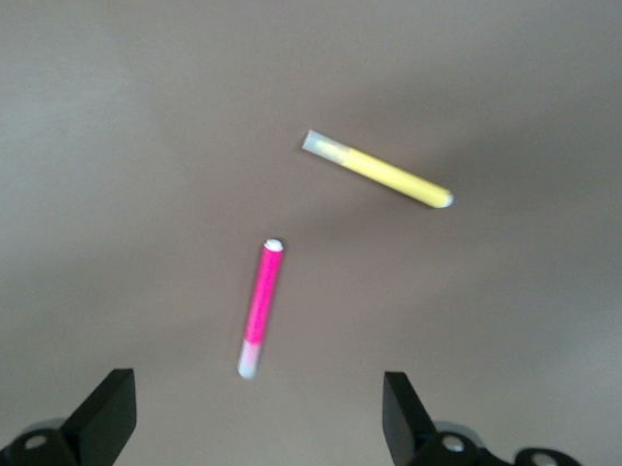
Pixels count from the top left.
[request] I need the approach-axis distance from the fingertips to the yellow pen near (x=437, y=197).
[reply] Roughly 19 cm
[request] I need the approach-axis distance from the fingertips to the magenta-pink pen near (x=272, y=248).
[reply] Roughly 20 cm
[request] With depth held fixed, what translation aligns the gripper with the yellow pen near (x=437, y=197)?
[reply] 13 cm to the right, 6 cm up
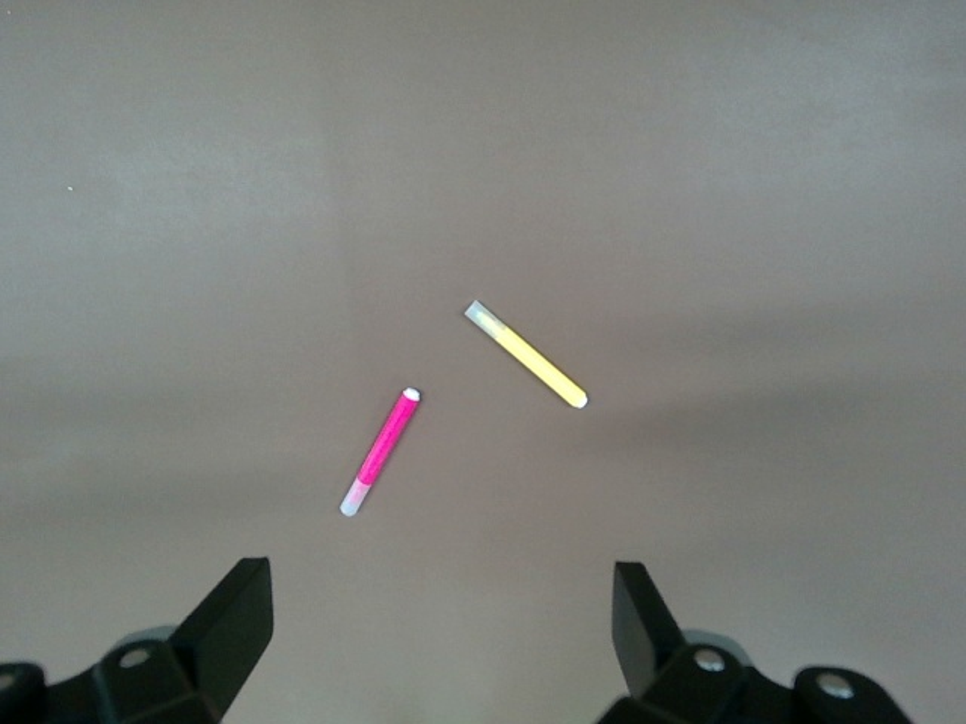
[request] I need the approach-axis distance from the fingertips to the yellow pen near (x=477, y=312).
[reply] Roughly 34 cm
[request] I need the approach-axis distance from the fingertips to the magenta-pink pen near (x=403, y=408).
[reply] Roughly 35 cm
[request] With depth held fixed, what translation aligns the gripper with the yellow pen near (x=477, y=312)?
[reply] 1 cm to the right, 6 cm up
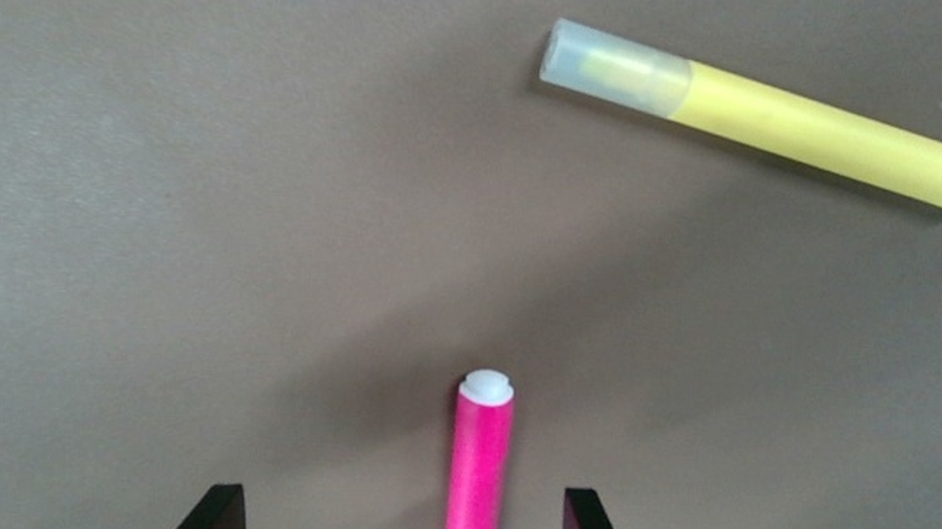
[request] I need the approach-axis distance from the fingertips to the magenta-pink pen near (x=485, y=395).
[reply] Roughly 2 cm
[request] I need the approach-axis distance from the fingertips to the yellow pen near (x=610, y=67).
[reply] Roughly 1 cm
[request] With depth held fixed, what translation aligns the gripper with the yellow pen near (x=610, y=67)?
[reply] 5 cm to the right, 11 cm up
